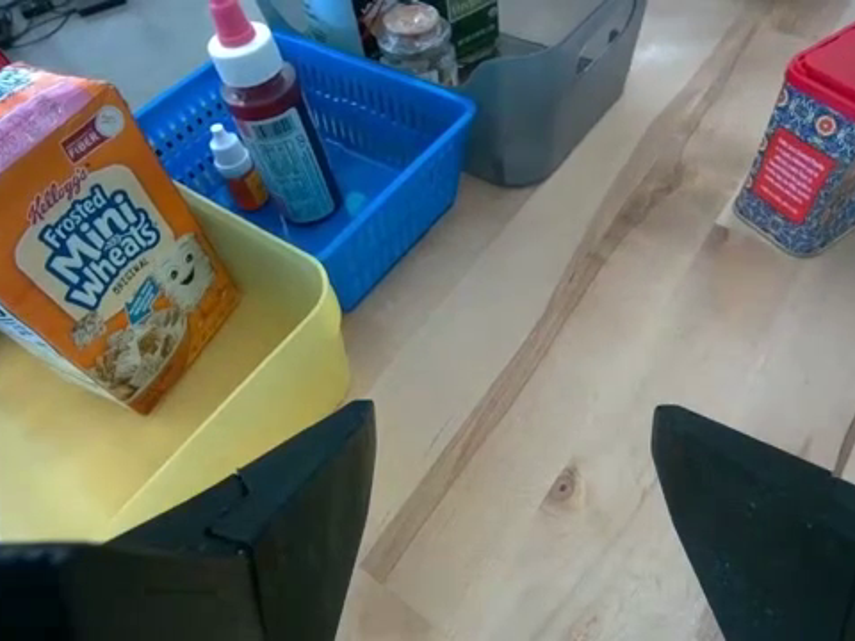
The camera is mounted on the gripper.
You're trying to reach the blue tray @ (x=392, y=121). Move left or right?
left
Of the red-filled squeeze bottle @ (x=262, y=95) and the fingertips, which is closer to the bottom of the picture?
the fingertips
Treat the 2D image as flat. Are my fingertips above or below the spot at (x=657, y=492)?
above
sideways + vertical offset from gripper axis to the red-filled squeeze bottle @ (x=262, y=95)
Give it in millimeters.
left by 97 millimeters, up by 64 millimeters
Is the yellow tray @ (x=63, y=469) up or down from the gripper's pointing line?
down
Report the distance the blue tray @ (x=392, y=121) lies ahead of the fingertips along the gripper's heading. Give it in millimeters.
219 millimeters
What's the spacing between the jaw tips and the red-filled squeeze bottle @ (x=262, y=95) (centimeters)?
20.5 centimeters
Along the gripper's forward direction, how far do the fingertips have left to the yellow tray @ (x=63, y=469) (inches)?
4.4 inches
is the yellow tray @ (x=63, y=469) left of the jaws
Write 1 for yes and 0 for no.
1
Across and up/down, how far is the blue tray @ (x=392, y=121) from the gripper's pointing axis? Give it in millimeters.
left by 47 millimeters, up by 53 millimeters
